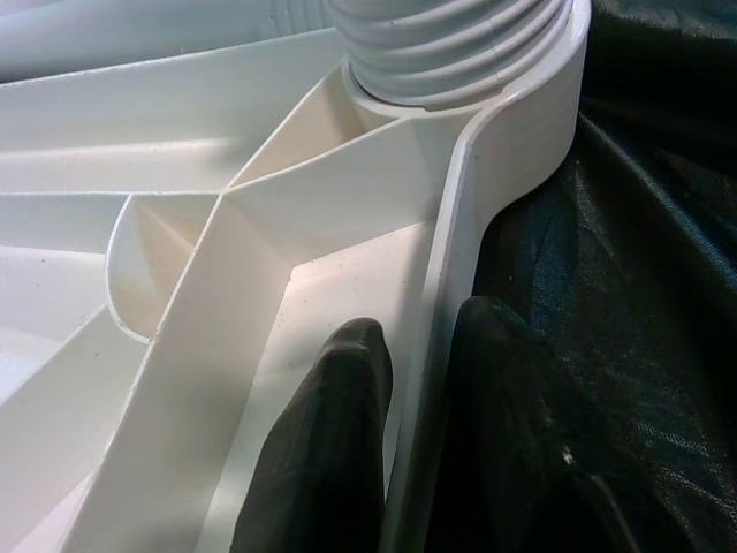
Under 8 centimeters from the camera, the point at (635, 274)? no
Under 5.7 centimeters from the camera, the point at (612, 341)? no
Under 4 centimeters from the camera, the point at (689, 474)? no
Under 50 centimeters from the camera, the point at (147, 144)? yes
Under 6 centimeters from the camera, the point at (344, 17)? no
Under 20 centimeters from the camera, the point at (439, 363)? yes
